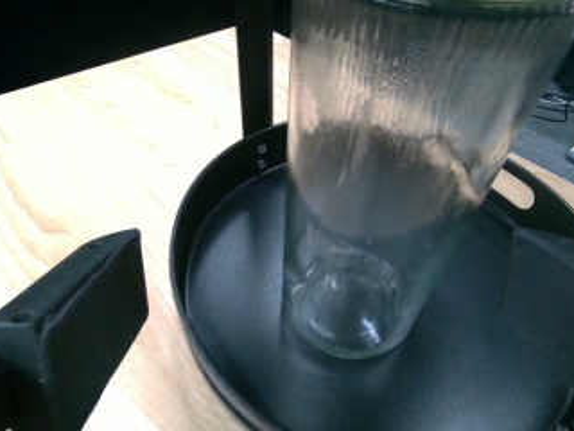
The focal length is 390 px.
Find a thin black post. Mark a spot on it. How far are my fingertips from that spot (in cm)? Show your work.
Where the fingertips would meet: pixel (315, 238), depth ≈ 11.2 cm
Thin black post: pixel (253, 61), depth ≈ 26.6 cm
Ahead = object depth - fingertip depth = 26.6 - 11.2 = 15.4 cm
Right of the fingertips ≈ -3.0 cm
Down from the fingertips ≈ -11.1 cm
Distance = sqrt(ahead^2 + right^2 + down^2) = sqrt(15.4^2 + (-3.0)^2 + (-11.1)^2) = 19.2 cm
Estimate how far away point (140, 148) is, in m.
0.34
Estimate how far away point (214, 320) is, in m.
0.23
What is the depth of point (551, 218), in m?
0.26
